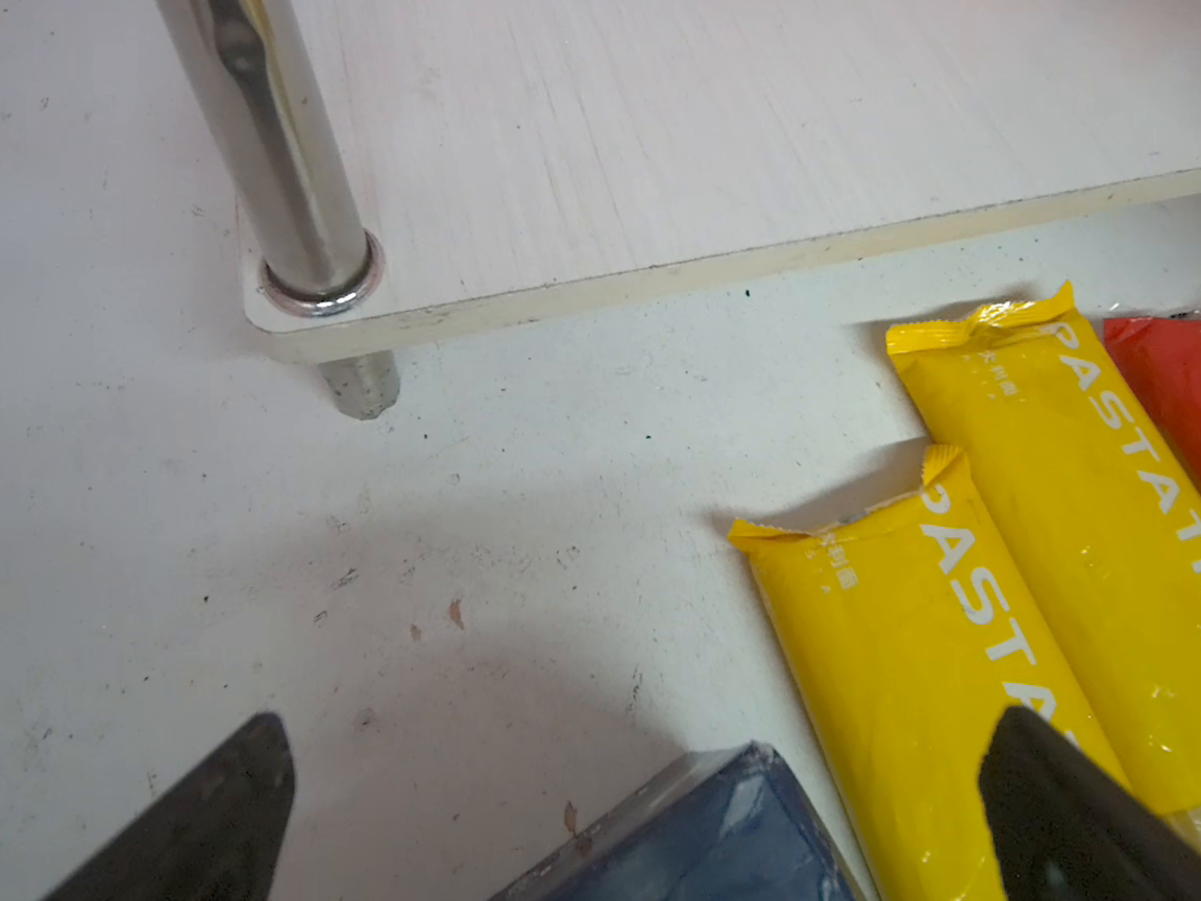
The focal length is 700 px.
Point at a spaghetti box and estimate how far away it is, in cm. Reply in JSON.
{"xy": [700, 894], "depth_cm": 12.7}
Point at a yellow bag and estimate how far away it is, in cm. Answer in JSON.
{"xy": [914, 637], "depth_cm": 20.4}
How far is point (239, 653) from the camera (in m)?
0.202
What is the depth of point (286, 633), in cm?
20.6
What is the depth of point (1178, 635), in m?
0.219
